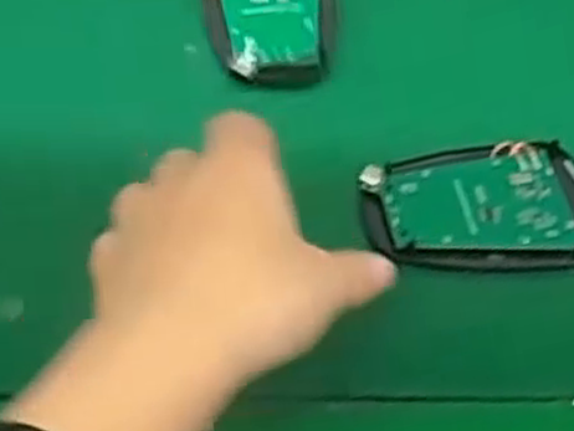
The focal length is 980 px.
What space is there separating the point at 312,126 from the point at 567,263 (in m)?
0.48

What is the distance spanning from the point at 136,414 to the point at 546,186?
24.6 centimetres

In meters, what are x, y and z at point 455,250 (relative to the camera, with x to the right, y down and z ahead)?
(0.067, 0.014, 0.392)

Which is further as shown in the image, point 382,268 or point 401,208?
point 401,208

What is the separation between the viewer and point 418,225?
0.40 meters

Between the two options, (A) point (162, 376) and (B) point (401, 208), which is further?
(B) point (401, 208)

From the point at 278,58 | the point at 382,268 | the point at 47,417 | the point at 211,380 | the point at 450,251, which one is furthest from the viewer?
the point at 278,58

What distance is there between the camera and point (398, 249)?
388 millimetres

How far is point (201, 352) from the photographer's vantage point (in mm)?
245

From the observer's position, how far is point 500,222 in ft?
1.31

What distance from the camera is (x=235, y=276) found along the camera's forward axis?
0.885ft

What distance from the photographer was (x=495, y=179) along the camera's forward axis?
16.39 inches

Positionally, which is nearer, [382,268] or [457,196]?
[382,268]

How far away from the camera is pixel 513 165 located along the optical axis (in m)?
0.42

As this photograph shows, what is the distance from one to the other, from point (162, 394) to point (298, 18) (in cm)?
27.5

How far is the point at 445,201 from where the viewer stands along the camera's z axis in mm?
405

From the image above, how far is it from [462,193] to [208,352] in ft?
0.63

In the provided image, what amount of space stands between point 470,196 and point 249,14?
14.3 cm

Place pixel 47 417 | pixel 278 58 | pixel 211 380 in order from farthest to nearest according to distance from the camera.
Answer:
1. pixel 278 58
2. pixel 211 380
3. pixel 47 417

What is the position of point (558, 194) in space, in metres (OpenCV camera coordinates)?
(0.114, -0.009, 0.412)

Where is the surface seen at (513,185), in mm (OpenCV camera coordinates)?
(95, -13, 414)

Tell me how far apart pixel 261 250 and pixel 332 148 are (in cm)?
58.5

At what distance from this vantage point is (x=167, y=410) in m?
0.23
